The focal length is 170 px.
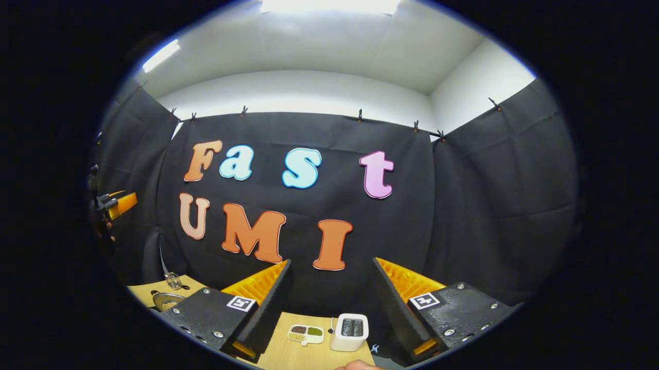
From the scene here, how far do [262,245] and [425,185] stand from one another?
0.825 meters

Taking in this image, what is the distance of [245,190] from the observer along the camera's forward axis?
71.8 cm

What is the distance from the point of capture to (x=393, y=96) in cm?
127.7

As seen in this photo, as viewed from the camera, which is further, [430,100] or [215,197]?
[430,100]

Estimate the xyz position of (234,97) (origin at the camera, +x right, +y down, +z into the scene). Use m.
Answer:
(-0.863, -1.105, 1.131)

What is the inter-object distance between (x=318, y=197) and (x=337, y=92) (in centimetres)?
122.3

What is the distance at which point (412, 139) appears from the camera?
2.552 feet

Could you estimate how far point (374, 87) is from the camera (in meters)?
1.265

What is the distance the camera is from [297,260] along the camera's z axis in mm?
683

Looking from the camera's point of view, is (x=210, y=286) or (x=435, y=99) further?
(x=435, y=99)

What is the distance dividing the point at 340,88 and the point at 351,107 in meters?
0.273

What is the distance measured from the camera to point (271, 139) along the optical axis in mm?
747

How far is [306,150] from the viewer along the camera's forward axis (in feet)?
2.413

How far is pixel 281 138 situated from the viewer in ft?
2.453

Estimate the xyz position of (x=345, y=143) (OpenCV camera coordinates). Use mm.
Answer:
(91, -306, 751)

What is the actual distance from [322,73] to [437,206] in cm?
165.7

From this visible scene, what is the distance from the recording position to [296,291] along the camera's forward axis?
0.666m

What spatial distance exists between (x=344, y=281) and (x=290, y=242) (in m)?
0.312

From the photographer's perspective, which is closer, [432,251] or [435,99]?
[432,251]

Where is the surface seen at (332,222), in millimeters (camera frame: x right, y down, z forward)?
(27, 101, 699)

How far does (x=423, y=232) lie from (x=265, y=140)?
0.911 m
